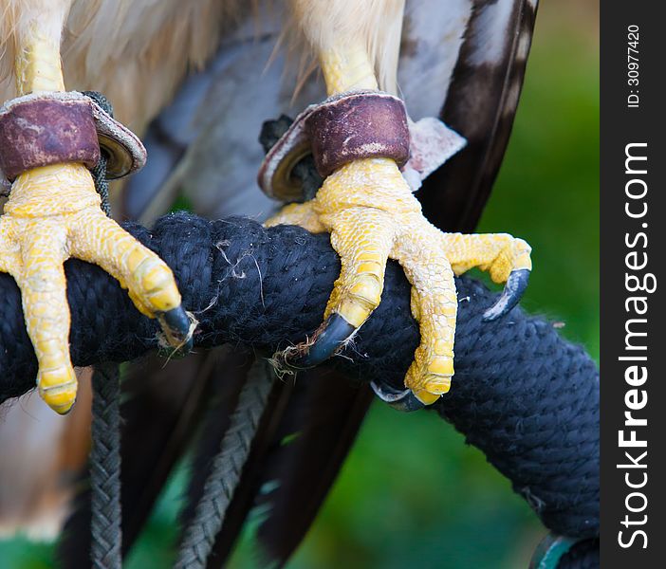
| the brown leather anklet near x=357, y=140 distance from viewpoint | 29.3 centimeters |
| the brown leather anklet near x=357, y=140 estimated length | 4.4 centimeters |
